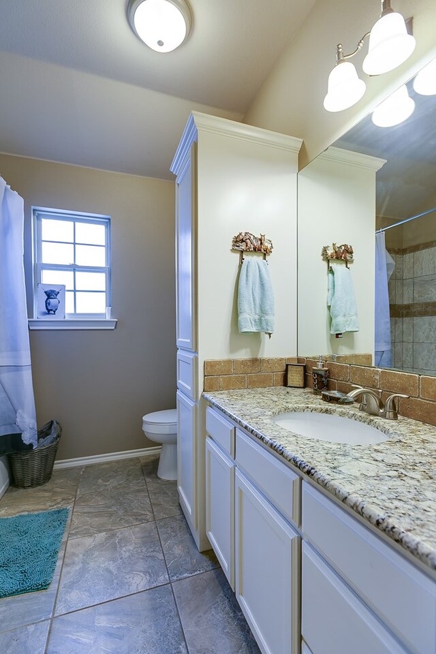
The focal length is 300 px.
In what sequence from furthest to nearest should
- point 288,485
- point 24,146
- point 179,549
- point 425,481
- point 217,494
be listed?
1. point 24,146
2. point 179,549
3. point 217,494
4. point 288,485
5. point 425,481

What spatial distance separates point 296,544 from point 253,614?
49 centimetres

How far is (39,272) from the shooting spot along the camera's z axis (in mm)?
2527

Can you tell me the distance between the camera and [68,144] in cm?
227

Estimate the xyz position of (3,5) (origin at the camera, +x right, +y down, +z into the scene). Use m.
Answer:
(-0.99, -1.48, 1.36)

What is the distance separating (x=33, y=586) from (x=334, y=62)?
2.78 meters

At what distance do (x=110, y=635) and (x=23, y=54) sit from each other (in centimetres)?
277

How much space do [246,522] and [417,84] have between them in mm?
1644

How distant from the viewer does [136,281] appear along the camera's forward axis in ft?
8.93

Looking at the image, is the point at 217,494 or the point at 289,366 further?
the point at 289,366

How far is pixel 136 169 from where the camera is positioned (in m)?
2.61

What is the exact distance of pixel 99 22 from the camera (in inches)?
56.9

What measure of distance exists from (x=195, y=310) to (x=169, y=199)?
173cm

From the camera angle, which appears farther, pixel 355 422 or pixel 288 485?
pixel 355 422

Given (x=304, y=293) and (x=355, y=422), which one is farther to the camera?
(x=304, y=293)

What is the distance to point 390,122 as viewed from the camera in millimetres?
1158

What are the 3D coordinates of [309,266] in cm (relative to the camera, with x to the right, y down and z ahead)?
(51, -34, 165)

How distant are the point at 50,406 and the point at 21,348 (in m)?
0.64

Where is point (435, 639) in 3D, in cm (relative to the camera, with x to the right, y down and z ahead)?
(31, 45, 42)

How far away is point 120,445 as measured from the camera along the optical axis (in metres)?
2.68

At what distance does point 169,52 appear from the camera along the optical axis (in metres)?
1.59

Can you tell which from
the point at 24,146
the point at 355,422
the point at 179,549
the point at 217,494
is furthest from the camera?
the point at 24,146

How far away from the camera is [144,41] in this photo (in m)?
1.50
